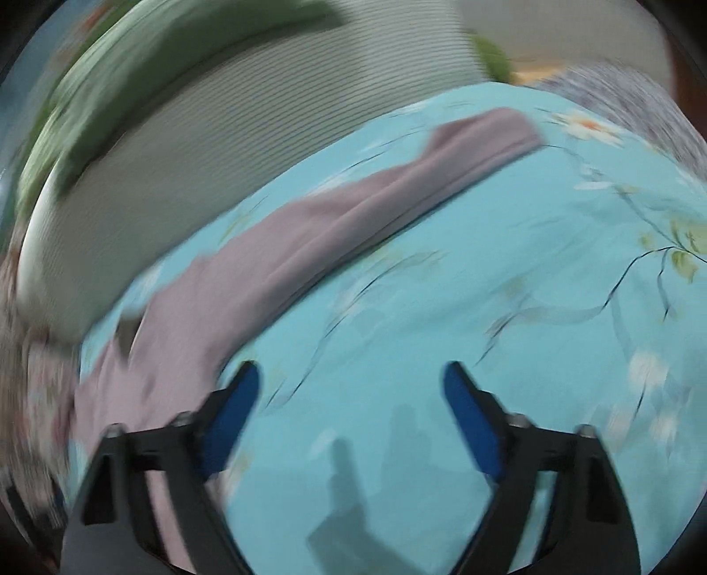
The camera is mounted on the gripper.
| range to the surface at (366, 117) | 38 centimetres. |
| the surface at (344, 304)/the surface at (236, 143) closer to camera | The surface at (344, 304). |
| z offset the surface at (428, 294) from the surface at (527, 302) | 4 centimetres. |
